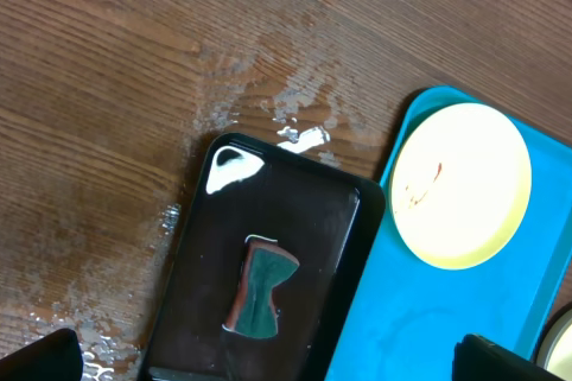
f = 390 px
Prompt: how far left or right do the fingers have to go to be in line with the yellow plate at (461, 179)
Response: Approximately 0.225 m to the right.

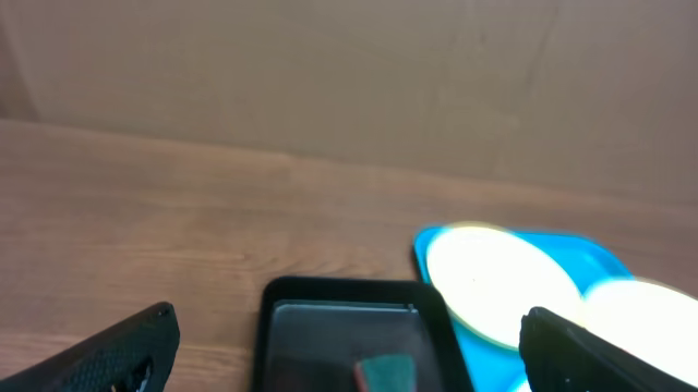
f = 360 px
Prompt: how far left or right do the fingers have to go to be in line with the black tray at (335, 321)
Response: Approximately 0.016 m to the left.

